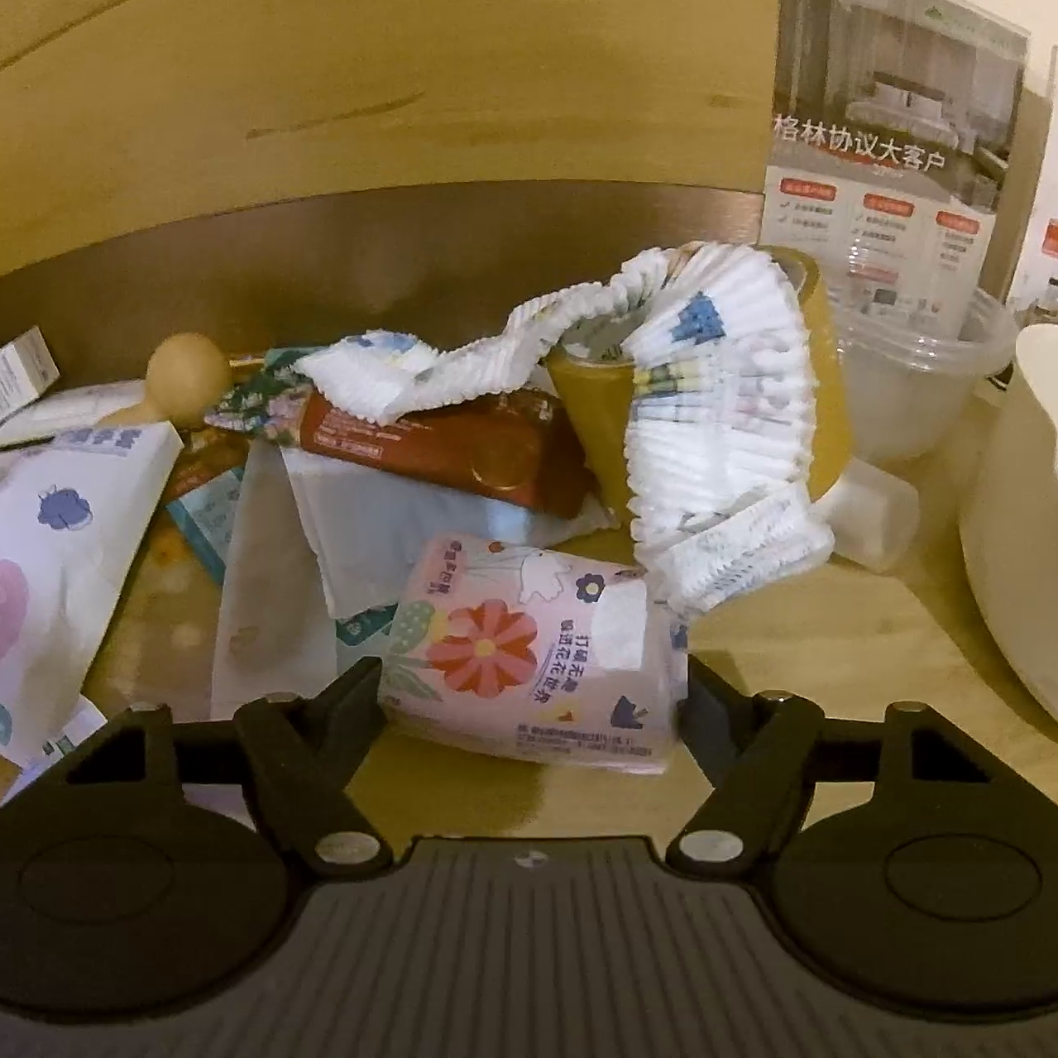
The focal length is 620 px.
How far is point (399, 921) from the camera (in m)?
0.046
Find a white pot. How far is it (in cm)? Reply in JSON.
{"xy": [1048, 604], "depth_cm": 12.2}
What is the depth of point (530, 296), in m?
0.261
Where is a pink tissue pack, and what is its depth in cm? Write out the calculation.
Location: (524, 653)
Edge pixels: (391, 628), (685, 682)
Size in pixels = sqrt((685 - 391)^2 + (682 - 628)^2) = 299 px
Actual size ≈ 6.4 cm
Distance from the camera = focal length * actual size / size in pixels = 620 * 6.4 / 299 = 13.3 cm
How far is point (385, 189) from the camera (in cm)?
22.7
